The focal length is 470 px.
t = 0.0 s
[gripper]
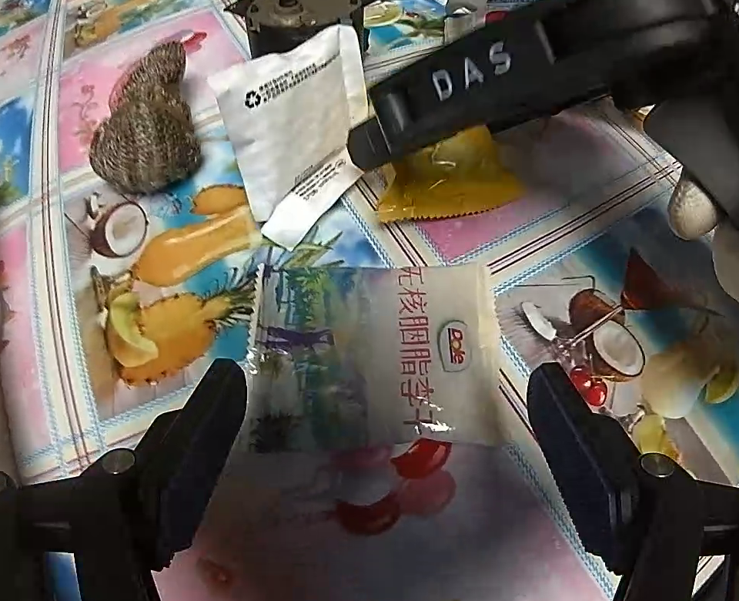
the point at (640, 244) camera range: 19 centimetres
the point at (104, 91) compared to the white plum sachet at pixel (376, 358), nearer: The white plum sachet at pixel (376, 358)
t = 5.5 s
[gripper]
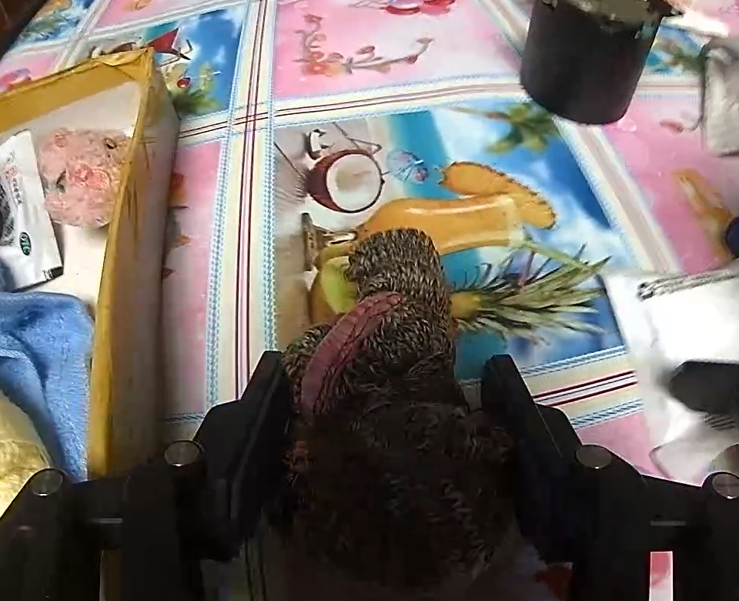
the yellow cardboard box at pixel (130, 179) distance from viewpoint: 13 centimetres
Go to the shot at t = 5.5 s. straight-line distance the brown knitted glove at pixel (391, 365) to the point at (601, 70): 15 centimetres
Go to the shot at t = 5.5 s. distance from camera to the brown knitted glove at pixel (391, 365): 10 centimetres
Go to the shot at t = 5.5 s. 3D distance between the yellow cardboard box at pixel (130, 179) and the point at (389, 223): 9 centimetres
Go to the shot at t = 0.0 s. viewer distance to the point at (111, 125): 18 centimetres
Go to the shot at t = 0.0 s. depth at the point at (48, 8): 34 centimetres
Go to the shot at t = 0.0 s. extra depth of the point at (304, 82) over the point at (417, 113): 5 centimetres
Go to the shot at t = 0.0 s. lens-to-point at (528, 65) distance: 8 centimetres
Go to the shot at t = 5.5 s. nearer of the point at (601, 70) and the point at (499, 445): The point at (499, 445)
